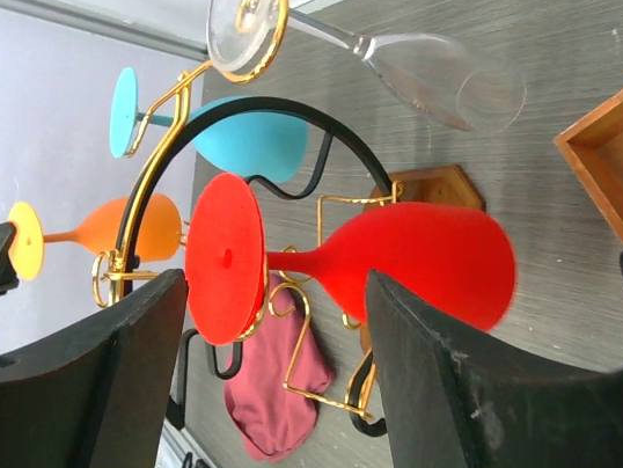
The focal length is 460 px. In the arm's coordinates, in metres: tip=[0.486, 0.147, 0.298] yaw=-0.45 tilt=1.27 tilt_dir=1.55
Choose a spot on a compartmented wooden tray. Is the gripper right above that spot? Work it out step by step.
Compartmented wooden tray: pixel (609, 148)
Where the gripper would land: (468, 285)
Offset right in the picture ≈ 0.020 m
Offset up in the picture ≈ 0.094 m
Picture right, in the arm's axes = (cos(yaw), sin(yaw)) = (cos(-0.45), sin(-0.45)) = (0.900, -0.435)
Picture up, in the arm's axes = (-sin(yaw), cos(yaw)) = (0.435, 0.900)
Move = offset right * picture right + offset up * picture up = 0.020 * (0.900, -0.435) + 0.094 * (0.435, 0.900) = (0.059, 0.076) m
Goal = tip + move = (0.486, 0.147) + (0.059, 0.076) = (0.545, 0.223) m
Length of the move = sqrt(0.059^2 + 0.076^2) = 0.096 m
Lined up (within 0.02 m)? 0.096 >= 0.02, so no
